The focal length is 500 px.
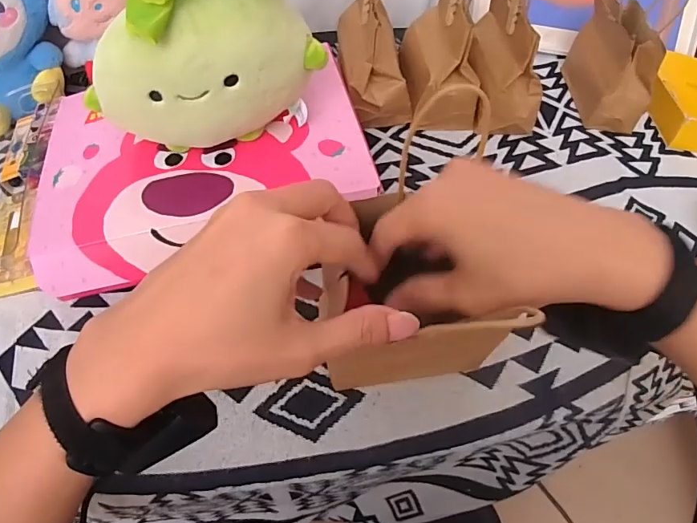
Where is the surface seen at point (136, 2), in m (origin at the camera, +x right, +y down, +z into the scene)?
(-0.147, -0.175, 0.279)

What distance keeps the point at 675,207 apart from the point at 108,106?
612 mm

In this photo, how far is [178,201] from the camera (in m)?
0.393

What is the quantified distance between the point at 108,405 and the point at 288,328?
91 mm

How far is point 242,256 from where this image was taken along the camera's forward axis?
213 mm

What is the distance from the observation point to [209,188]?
403 millimetres

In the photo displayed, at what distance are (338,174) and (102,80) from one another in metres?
0.213

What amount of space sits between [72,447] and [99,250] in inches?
8.60

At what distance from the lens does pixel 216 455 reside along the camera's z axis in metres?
0.355

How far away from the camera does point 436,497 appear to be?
0.486m

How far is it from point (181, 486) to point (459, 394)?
239 millimetres

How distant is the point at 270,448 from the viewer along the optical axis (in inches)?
14.28

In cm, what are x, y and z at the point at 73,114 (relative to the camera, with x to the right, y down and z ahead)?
(-29.9, -15.9, 45.6)

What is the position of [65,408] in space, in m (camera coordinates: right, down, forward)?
(-0.130, 0.065, 0.191)

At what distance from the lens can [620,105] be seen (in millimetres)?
521

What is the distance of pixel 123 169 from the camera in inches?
16.16

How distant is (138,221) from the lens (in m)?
0.381

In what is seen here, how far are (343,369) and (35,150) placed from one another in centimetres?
40.2
